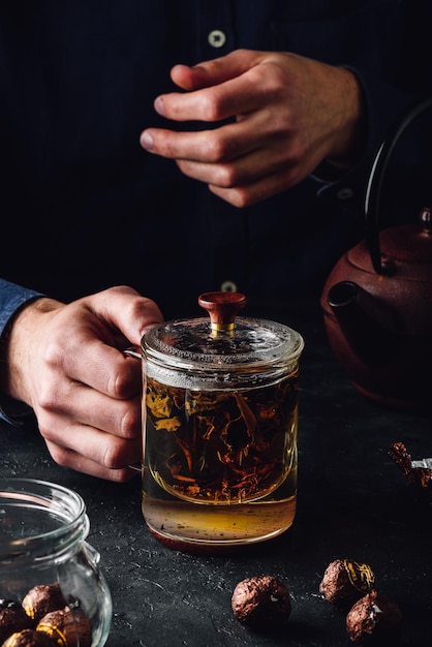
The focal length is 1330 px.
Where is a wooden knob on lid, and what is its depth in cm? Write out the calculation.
Location: (222, 308)
Opposite edges: (201, 306), (242, 307)
Apparent size = √((242 − 201)² + (307 − 306)²) = 41 px
Physical size ≈ 2.2 cm
Distance from the camera = focal length × physical size ÷ apparent size = 1330 × 2.2 ÷ 41 = 71.4 cm
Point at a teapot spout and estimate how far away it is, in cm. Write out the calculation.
Location: (363, 322)
Opposite edges: (339, 282), (386, 362)
Apparent size = √((386 − 339)² + (362 − 282)²) = 93 px
Physical size ≈ 6.2 cm
Distance from the camera = focal length × physical size ÷ apparent size = 1330 × 6.2 ÷ 93 = 88.7 cm
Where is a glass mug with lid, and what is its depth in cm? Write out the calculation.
Location: (219, 427)
Opposite edges: (215, 549), (223, 293)
Apparent size = √((223 − 215)² + (549 − 293)²) = 256 px
Physical size ≈ 13.6 cm
Distance from the camera = focal length × physical size ÷ apparent size = 1330 × 13.6 ÷ 256 = 70.7 cm
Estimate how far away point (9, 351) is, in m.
0.880
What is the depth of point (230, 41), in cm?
116.3
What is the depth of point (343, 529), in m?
0.746
